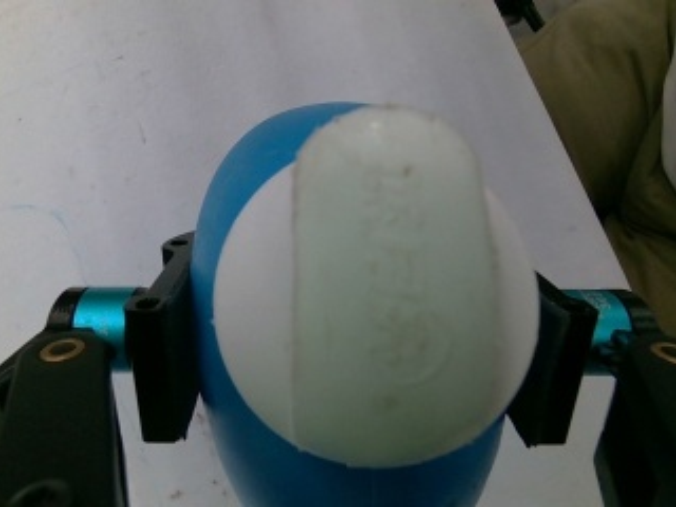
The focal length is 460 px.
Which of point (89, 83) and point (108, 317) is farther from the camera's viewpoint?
point (89, 83)

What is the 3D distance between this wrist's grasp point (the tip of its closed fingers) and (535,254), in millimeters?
203

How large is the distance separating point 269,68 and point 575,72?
0.278 meters

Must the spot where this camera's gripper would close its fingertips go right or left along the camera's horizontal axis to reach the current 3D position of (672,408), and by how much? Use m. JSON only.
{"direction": "right", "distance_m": 0.045}

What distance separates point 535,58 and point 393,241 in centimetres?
43.7

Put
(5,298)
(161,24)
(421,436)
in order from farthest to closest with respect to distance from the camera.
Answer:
1. (161,24)
2. (5,298)
3. (421,436)

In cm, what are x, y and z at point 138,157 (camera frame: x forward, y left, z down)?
(27.6, 12.5, -6.0)

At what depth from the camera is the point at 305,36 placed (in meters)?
0.290

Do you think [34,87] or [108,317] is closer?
[108,317]

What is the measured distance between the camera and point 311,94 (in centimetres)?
28.6

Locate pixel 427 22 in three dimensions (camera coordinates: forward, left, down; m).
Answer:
(0.294, -0.056, -0.146)

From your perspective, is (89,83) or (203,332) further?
(89,83)

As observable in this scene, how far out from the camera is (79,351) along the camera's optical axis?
0.227ft

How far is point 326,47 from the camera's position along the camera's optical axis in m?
0.289

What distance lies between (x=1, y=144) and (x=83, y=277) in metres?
0.104

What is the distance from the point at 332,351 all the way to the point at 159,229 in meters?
0.240

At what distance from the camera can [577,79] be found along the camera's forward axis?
410 millimetres

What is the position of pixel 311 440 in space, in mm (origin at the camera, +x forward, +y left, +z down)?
(62, 4, 25)

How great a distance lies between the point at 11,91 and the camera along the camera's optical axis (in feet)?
0.908

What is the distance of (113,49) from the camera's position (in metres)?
0.283

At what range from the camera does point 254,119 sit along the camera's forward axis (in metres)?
0.282

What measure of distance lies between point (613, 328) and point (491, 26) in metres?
0.264

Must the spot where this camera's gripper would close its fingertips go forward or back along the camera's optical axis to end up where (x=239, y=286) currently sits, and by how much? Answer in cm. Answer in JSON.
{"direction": "back", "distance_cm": 4.8}

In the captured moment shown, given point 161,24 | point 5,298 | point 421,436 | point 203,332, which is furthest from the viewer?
point 161,24

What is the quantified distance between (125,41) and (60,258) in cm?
14.6

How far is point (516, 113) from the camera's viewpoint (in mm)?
290

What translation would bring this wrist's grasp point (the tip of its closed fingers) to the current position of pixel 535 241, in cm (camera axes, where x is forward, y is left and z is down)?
(16.8, -11.6, -1.4)
